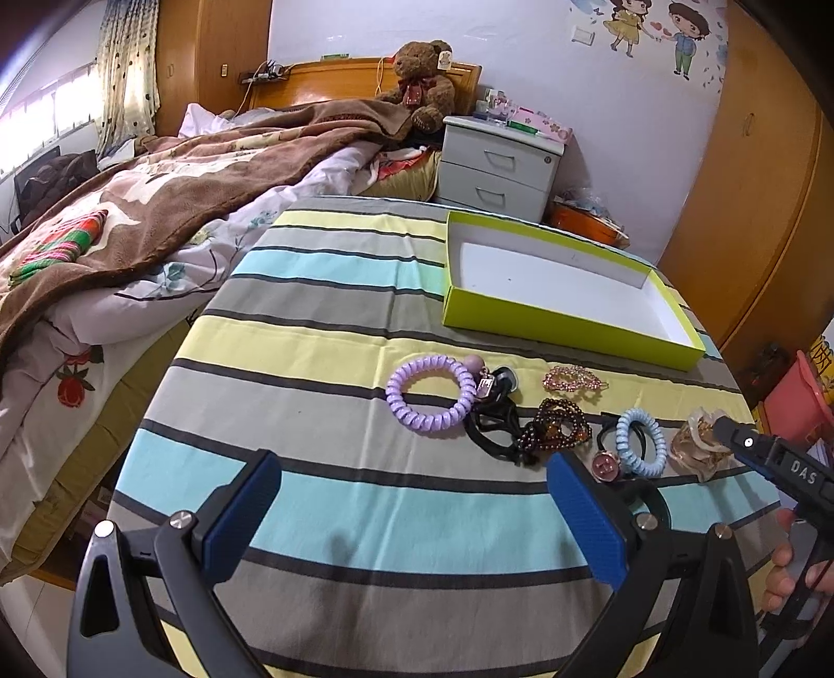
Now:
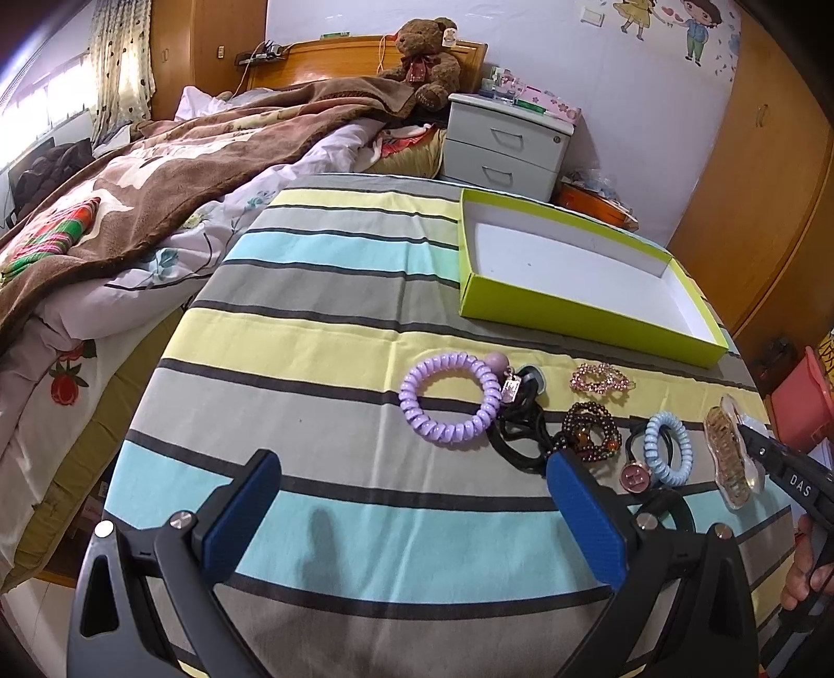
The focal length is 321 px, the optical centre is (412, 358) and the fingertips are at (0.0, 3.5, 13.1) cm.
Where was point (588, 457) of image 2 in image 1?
[557, 445]
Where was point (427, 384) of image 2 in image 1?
[411, 382]
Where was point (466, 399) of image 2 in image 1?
[445, 396]
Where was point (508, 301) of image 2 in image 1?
[487, 311]
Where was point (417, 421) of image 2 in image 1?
[401, 412]
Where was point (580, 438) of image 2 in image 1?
[550, 429]
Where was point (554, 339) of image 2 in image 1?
[529, 345]
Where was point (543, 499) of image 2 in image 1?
[515, 483]
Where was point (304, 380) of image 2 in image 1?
[304, 378]
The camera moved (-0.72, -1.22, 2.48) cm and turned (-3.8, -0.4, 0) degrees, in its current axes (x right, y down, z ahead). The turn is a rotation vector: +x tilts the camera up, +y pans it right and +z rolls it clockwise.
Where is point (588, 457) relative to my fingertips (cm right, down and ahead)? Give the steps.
In image 1: (557, 445)
Lens distortion: too large to triangulate
Estimated depth ≈ 13.9 cm
Right of the camera ≈ 8.9 cm
Down from the camera ≈ 5.0 cm
From the fingertips = (right, down, depth) - fingertips = (8.9, 5.0, 13.9) - (0.0, 3.5, 13.1) = (8.9, 1.5, 0.8) cm
Between the fingers? no
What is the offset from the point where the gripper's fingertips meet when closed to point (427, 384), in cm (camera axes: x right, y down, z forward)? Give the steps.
In image 1: (411, 382)
Lens distortion: small
With the camera's turn undone = (411, 382) rotated by (3.8, 0.4, 0) degrees = (413, 361)
Disparity in y = 361 - 384 = -23 px
Pixels from centre = 361 - 358 = 3 px
Depth = (focal length * move down - pixels from centre * move ahead) / disparity = (321 * (-1.22) - 3 * 2.48) / (-23) = (-391.62 - 7.44) / (-23) = -399.06 / (-23) = 17.4 cm
Right of the camera = (x - centre x) * depth / focal length = (427 - 412) * 17.4 / 321 = 0.8 cm
Down from the camera = (y - centre y) * depth / focal length = (384 - 358) * 17.4 / 321 = 1.4 cm
From the fingertips = (right, down, depth) - fingertips = (0.8, 1.4, 17.4) - (0.0, 3.5, 13.1) = (0.8, -2.1, 4.3) cm
Between the fingers? no
